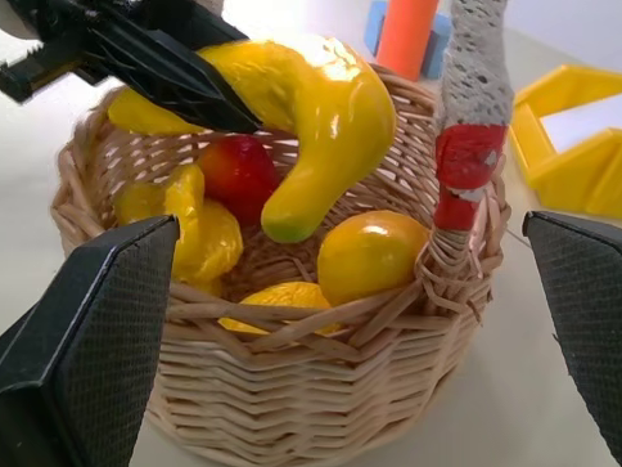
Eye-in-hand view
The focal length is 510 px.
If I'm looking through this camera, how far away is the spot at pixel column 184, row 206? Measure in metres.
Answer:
approximately 0.23 metres
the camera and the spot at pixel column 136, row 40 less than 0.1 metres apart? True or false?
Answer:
false
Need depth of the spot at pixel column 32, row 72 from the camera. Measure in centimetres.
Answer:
approximately 16 centimetres
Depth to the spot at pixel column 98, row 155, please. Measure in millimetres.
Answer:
approximately 217 millimetres
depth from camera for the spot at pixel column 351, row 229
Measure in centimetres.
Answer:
approximately 20 centimetres
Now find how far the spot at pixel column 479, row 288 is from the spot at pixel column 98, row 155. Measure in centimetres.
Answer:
approximately 16 centimetres
